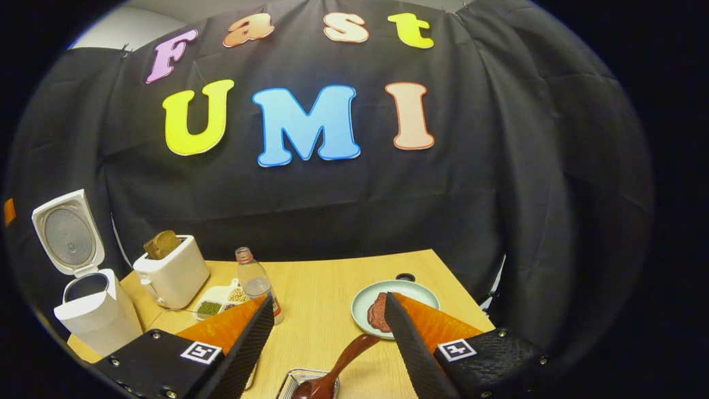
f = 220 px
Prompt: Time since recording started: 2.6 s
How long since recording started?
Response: 2.6 s

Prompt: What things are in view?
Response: Toaster, rice cooker, bottle, plate, spoon, gripper, wall letters

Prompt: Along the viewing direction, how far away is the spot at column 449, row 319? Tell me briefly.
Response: The camera is separated from the spot at column 449, row 319 by 9.8 centimetres.

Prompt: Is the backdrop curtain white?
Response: No, the backdrop curtain is black.

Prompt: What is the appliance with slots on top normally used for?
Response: Toasting bread

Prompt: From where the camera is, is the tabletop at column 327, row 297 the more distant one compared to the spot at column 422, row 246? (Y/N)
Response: N

